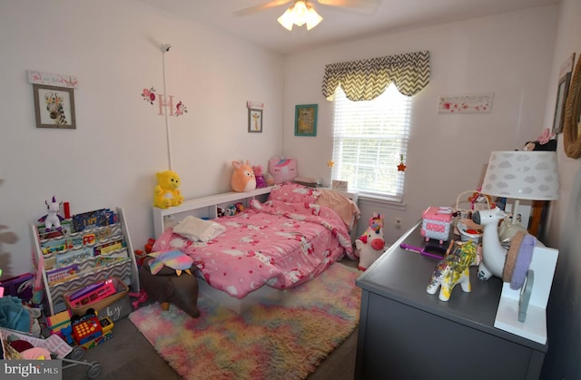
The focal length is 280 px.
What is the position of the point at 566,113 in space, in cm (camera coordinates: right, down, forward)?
(116, -32, 119)

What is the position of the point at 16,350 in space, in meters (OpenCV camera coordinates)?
(-1.11, 0.65, 1.15)

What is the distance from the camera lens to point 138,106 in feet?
8.18

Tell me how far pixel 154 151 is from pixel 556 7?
361 cm

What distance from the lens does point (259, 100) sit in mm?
3619

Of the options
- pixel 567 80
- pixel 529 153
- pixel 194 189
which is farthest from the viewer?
pixel 194 189

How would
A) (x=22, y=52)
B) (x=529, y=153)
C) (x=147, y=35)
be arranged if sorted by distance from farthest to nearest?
1. (x=147, y=35)
2. (x=22, y=52)
3. (x=529, y=153)

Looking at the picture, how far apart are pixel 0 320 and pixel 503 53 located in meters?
3.97

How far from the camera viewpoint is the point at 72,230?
6.87 feet

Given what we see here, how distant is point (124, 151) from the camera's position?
2.46 meters

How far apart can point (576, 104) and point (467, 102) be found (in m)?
1.72

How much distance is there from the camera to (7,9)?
1.80 meters

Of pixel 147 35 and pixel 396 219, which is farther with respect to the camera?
pixel 396 219

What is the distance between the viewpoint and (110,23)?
2242 millimetres

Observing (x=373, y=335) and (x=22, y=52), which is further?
(x=22, y=52)

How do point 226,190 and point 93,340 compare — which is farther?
point 226,190

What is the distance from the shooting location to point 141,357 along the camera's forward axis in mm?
1720

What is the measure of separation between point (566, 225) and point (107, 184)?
2.95m

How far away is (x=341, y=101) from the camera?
346cm

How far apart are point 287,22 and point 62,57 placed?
64.7 inches

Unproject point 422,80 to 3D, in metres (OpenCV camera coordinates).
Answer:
(1.33, -1.11, 2.85)

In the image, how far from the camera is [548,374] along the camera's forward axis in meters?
1.17

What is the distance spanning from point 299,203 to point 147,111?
181cm
